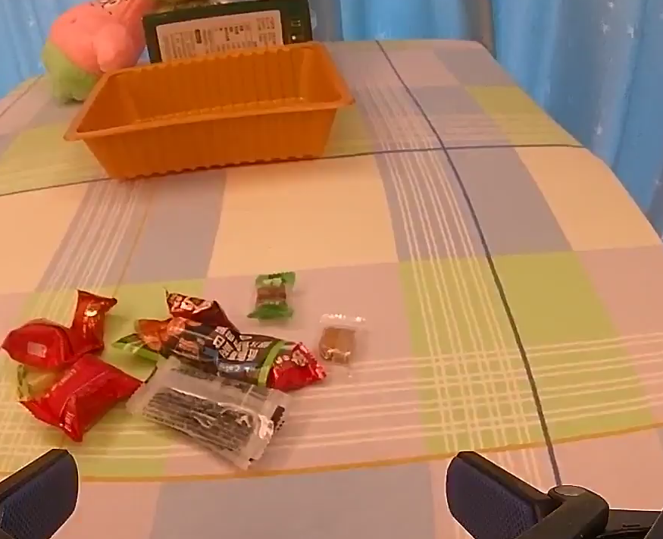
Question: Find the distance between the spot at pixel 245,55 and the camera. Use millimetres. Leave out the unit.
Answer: 640

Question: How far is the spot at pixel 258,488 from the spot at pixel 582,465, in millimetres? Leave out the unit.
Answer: 182

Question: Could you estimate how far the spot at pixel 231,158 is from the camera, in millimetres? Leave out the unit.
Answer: 538

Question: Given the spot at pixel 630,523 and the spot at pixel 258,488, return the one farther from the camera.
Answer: spot at pixel 258,488

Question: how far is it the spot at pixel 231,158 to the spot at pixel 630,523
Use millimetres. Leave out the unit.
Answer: 504

